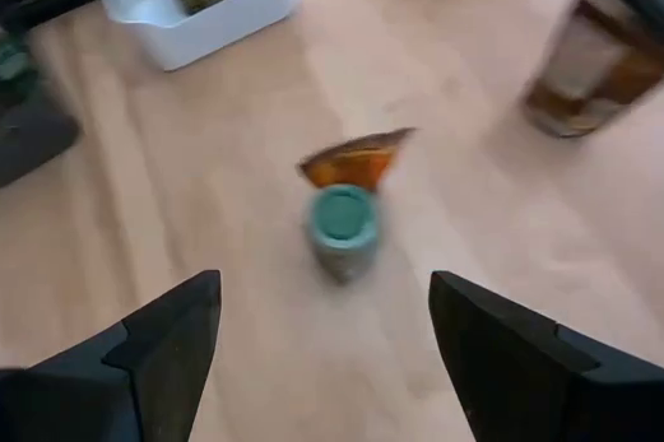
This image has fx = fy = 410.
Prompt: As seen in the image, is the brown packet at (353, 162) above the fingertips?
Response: yes

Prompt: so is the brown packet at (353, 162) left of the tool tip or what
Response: no

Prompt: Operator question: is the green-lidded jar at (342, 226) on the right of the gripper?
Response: yes

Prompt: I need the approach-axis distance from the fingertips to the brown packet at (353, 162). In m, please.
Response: 0.215

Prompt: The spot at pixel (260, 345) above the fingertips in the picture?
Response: no

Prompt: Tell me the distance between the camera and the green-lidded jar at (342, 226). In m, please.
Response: 0.260

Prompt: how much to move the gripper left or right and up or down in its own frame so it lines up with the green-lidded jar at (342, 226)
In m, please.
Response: right: 0.025 and down: 0.043

